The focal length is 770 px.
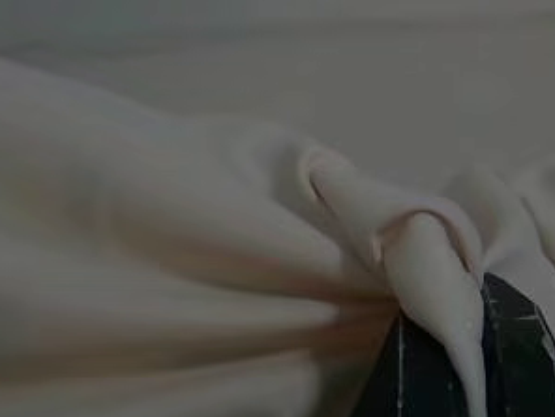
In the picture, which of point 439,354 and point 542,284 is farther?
point 542,284

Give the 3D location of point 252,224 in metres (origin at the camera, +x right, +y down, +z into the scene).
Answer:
(-0.003, 0.002, 0.113)

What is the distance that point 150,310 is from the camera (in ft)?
0.374

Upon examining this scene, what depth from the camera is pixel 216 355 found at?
112mm

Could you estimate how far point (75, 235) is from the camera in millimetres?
124

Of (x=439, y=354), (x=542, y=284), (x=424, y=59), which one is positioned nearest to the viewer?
(x=439, y=354)

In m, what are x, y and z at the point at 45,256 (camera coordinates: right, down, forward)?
(-0.034, 0.007, 0.122)

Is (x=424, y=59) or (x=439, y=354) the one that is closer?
(x=439, y=354)

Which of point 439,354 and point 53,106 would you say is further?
point 53,106

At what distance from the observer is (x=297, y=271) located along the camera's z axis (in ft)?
0.363

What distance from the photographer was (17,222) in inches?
4.93

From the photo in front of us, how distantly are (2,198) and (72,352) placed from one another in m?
0.027

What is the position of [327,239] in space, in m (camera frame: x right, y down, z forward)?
(0.007, 0.004, 0.109)

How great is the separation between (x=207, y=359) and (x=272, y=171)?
3.0 cm

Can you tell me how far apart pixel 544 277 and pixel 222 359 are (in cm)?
5.1

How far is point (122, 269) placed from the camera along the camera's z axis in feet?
0.397

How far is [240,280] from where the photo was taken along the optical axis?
11.6 cm

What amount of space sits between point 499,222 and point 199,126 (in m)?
0.052

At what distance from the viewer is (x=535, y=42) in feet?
2.869

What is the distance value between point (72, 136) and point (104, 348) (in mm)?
32

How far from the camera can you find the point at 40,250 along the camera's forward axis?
123mm

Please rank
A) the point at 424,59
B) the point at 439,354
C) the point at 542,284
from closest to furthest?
the point at 439,354, the point at 542,284, the point at 424,59
